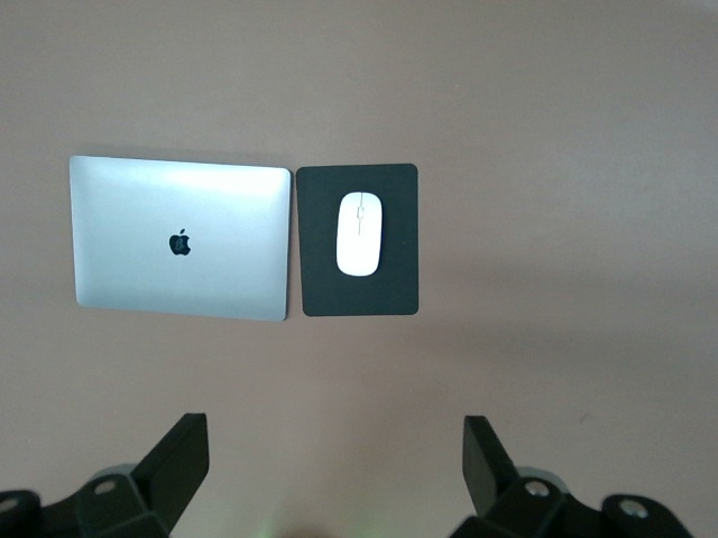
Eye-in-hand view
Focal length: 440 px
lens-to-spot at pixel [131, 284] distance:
61.3 cm
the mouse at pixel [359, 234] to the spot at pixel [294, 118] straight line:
17.7 cm
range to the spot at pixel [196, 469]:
14.4 cm
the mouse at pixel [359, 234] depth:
58.4 cm
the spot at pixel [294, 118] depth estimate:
57.6 cm
